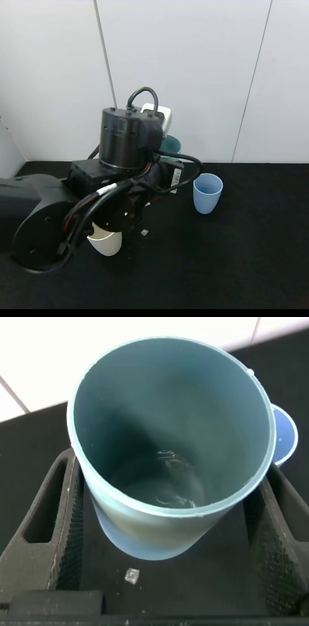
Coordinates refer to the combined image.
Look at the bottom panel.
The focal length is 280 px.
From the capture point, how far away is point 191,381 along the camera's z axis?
11.7 centimetres

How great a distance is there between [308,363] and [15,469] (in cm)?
46.9

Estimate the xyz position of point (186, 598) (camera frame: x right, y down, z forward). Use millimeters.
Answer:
(35, 140, 308)

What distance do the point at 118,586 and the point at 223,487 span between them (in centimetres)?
24.4

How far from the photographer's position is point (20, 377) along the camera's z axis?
38.2 centimetres

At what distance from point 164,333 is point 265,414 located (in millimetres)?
347

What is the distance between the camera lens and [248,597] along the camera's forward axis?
0.997 feet

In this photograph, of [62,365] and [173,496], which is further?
[62,365]

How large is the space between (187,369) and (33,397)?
1.231 feet

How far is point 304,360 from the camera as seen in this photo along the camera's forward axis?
43.6 cm

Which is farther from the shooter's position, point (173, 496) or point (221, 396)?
point (173, 496)

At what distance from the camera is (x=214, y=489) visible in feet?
0.47

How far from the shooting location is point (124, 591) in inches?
12.76

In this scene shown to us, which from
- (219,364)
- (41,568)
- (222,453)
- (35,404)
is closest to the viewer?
(41,568)

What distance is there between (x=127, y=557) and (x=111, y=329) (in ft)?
0.97

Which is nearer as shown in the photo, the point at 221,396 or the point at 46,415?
the point at 221,396

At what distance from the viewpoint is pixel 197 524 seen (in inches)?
3.37

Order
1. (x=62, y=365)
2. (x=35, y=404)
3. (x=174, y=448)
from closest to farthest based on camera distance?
(x=174, y=448), (x=62, y=365), (x=35, y=404)

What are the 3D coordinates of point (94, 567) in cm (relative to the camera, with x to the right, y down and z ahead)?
(-7.5, 11.8, 33.8)

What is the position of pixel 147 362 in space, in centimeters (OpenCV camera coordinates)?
(-0.3, -4.4, 11.1)

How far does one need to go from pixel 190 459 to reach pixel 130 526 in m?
0.07

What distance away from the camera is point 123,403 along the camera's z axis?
0.410 feet

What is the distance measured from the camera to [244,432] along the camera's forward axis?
111 mm
